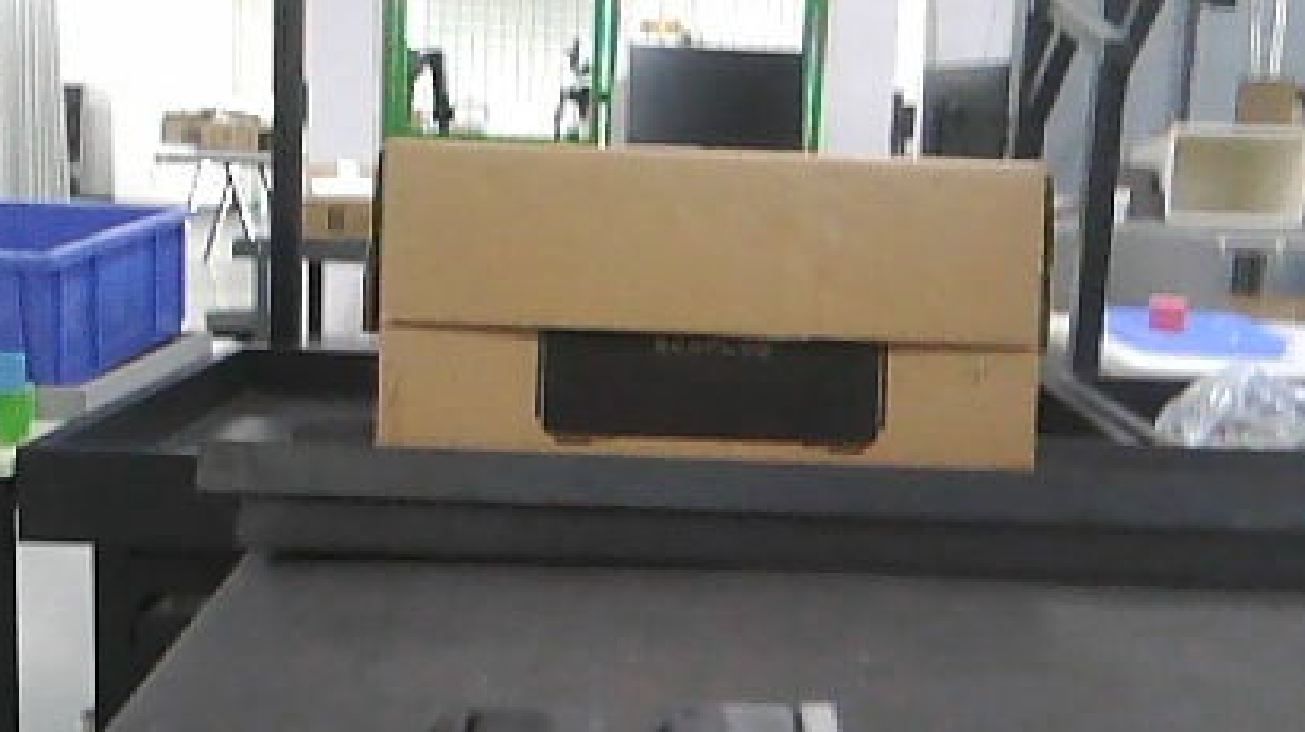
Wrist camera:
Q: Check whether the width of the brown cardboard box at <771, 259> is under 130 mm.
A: no
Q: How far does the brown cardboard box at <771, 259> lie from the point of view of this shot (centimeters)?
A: I'd say 110.4 cm.
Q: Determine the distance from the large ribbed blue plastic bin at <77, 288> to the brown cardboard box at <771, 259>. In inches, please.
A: That's roughly 37.5 in.
